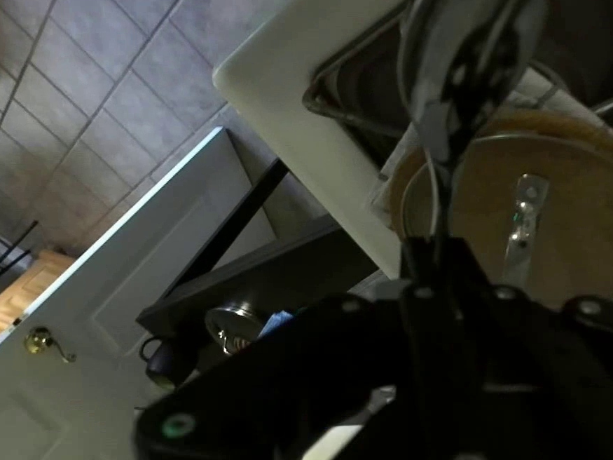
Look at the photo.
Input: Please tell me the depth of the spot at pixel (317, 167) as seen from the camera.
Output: 45.1 centimetres
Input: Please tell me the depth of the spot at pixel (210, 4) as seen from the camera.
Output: 140.2 centimetres
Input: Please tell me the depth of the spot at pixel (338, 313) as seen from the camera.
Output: 11.8 centimetres
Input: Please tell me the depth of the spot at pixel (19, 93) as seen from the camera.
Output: 201.0 centimetres
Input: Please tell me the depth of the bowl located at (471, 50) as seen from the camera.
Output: 13.1 centimetres
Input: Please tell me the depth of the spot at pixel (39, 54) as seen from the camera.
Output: 181.6 centimetres
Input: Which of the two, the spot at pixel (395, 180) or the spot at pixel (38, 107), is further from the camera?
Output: The spot at pixel (38, 107)
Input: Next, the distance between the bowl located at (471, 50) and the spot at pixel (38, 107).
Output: 219.1 centimetres
